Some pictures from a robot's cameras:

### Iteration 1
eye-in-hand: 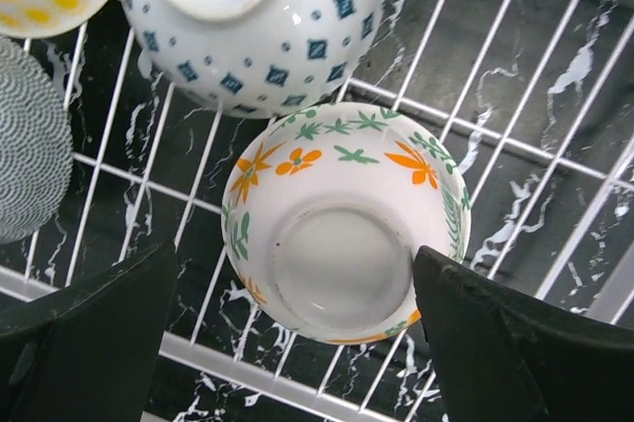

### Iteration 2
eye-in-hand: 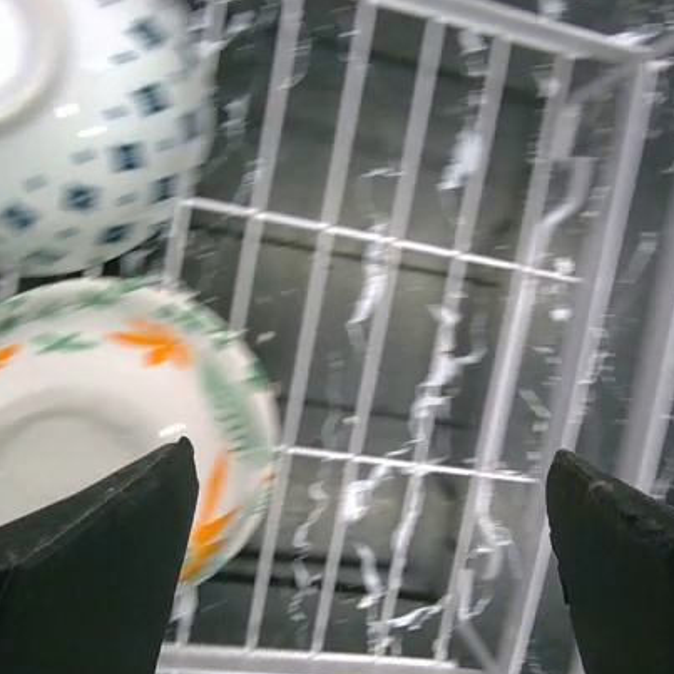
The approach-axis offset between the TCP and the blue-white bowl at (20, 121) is 76 mm.
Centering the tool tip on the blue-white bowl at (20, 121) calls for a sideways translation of 91 mm to the left.
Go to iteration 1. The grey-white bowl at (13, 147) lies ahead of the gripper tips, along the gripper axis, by 55 mm.
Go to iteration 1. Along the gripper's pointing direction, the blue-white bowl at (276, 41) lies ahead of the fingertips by 57 mm.
